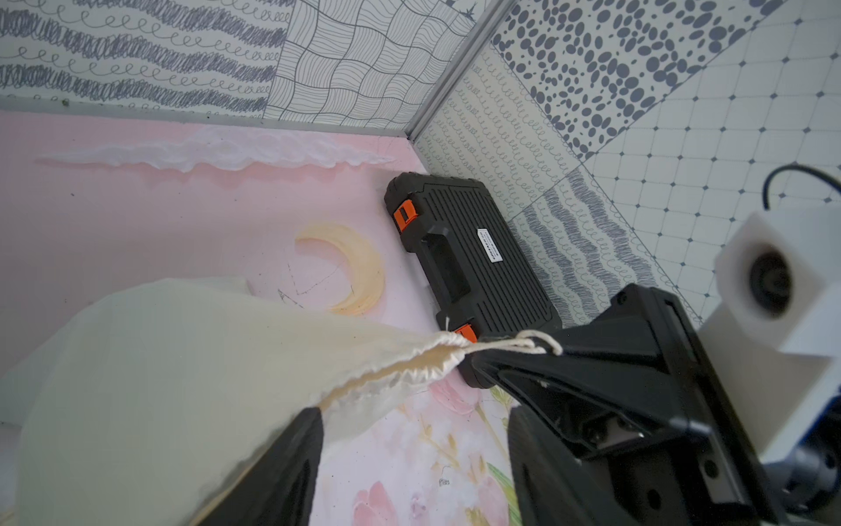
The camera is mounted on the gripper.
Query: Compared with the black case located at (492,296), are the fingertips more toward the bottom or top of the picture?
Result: Bottom.
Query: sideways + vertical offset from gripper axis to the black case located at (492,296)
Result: Right by 0.133 m and down by 0.201 m.
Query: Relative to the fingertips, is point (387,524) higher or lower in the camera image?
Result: Lower.
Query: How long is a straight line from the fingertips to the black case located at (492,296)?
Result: 0.435 m.
